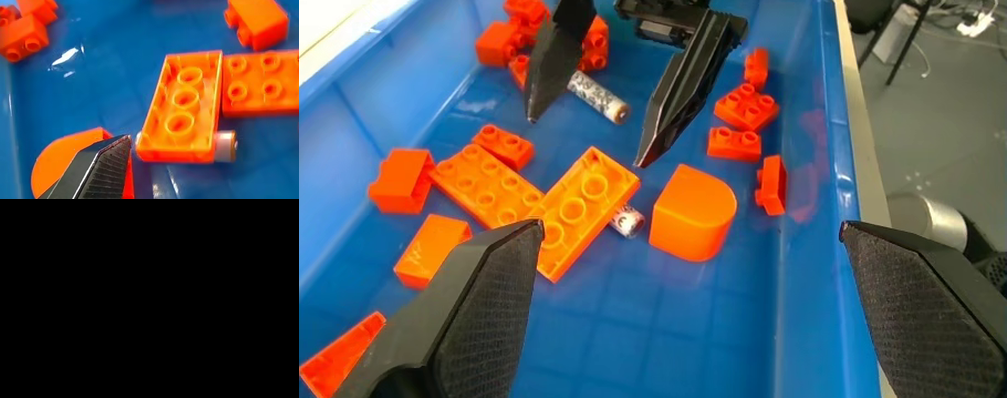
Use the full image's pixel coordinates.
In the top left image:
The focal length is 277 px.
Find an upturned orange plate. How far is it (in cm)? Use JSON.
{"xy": [179, 110], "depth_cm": 13.1}
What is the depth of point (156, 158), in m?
0.128
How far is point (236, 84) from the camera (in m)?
0.138
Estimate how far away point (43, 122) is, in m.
0.170
